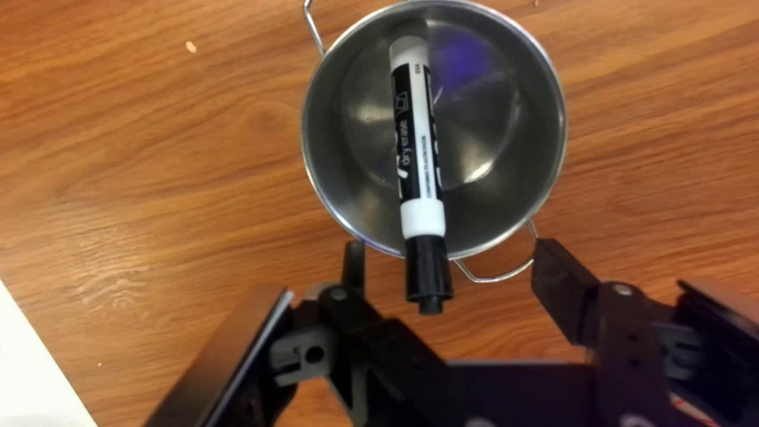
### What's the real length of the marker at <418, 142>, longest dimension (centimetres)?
around 12.2 centimeters

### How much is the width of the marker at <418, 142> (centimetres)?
around 1.7 centimeters

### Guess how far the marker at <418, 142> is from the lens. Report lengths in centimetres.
around 18.3 centimeters

